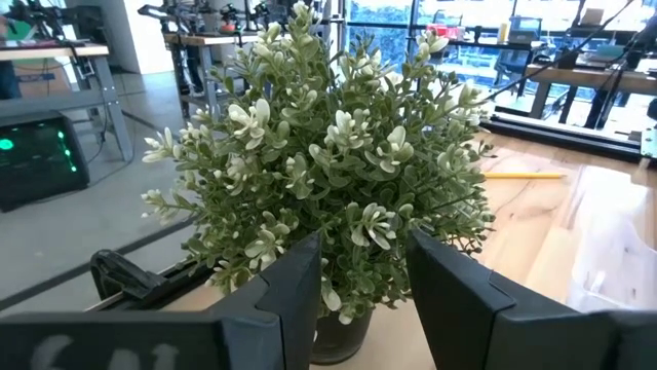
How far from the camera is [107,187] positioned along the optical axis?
6.944 ft

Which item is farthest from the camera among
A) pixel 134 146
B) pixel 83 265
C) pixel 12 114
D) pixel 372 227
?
pixel 134 146

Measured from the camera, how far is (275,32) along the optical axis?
0.179 m

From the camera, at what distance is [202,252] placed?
15.9 cm

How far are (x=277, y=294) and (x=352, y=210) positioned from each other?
79 millimetres

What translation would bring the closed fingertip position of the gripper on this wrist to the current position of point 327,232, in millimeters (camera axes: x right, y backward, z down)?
(-12, -35, 0)

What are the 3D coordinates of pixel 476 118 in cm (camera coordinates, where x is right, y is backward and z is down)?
(7.6, -17.3, -3.6)

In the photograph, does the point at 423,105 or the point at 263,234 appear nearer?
the point at 263,234

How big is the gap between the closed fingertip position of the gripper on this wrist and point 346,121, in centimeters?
4.8

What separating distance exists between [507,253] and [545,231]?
7.8cm

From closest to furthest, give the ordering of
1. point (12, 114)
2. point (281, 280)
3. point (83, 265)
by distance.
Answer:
point (281, 280) < point (83, 265) < point (12, 114)

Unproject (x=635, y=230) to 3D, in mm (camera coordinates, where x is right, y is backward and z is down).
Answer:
(372, -403, 52)

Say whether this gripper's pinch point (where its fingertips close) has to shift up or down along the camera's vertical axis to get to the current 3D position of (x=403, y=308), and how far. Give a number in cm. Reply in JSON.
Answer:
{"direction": "down", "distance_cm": 8.5}

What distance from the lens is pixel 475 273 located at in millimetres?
74

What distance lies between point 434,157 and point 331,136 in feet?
0.153

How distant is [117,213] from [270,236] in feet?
6.869

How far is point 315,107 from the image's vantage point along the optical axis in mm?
178

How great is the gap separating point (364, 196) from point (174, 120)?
10.536 feet

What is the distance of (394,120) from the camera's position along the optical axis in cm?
15.3

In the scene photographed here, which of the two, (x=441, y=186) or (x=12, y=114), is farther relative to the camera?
(x=12, y=114)

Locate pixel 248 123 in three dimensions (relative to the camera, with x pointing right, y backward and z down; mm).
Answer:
(-33, -131, -25)

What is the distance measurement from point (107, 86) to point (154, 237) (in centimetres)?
130.3

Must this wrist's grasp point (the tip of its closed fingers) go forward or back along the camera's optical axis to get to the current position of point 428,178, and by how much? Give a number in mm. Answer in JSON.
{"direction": "forward", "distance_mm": 35}

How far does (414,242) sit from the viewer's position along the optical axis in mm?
97

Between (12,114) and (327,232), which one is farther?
(12,114)

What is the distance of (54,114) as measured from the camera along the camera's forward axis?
197.7 centimetres

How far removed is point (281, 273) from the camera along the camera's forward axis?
74 mm
